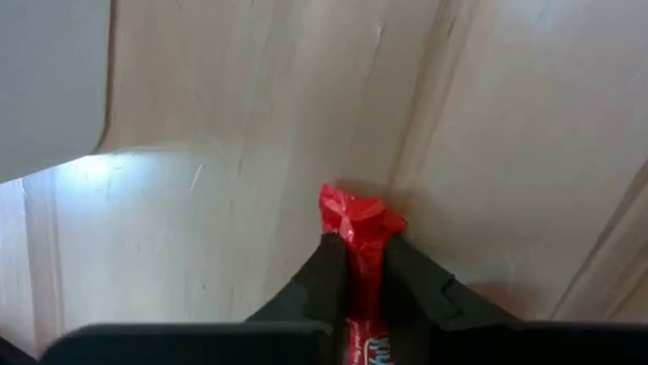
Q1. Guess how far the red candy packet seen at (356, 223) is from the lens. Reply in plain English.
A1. The camera is separated from the red candy packet seen at (356, 223) by 9.6 centimeters.

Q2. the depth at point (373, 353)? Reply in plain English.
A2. From the viewpoint of this photo, point (373, 353) is 9.8 centimeters away.

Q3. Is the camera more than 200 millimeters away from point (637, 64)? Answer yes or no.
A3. no

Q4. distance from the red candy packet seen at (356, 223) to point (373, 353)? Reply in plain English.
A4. The red candy packet seen at (356, 223) and point (373, 353) sit about 3.7 centimeters from each other.

